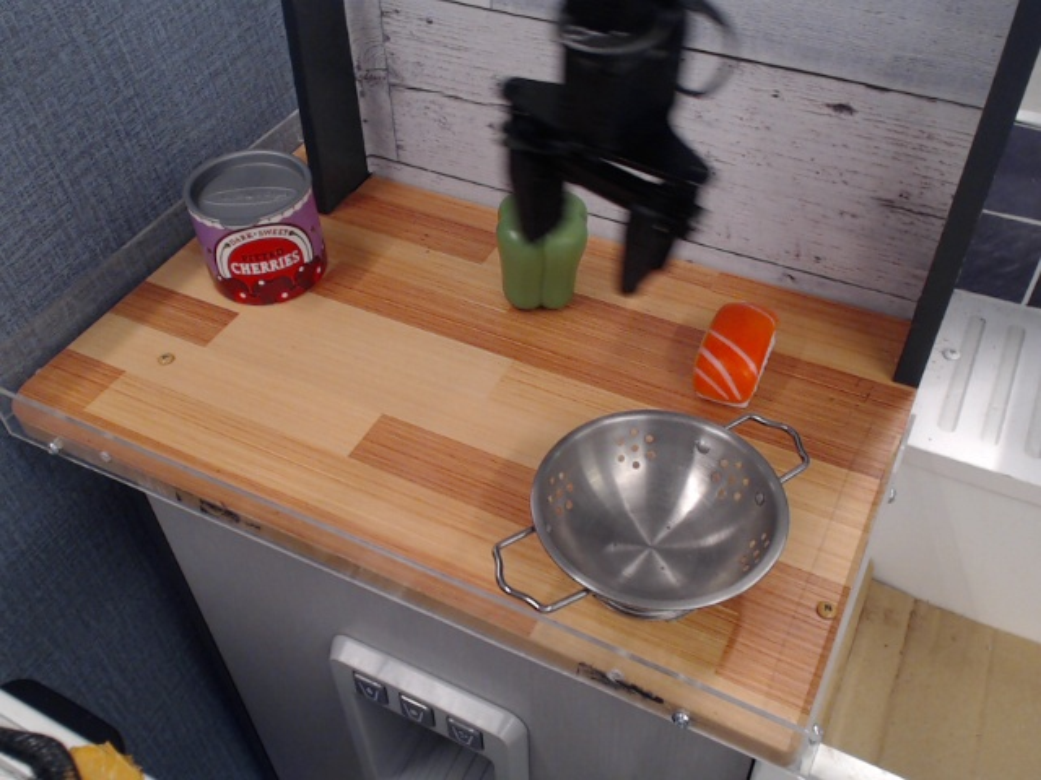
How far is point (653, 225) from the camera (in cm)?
39.1
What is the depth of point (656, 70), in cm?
38.1
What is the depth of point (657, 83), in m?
0.387
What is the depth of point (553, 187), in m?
0.445
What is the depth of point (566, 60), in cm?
37.2
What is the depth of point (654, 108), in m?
0.395
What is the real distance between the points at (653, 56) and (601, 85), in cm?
2.4
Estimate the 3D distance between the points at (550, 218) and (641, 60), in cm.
10.4
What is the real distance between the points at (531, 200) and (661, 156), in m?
0.071
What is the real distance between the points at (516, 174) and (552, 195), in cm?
2.6
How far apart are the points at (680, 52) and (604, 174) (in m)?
0.056
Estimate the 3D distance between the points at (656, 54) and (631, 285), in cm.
9.6
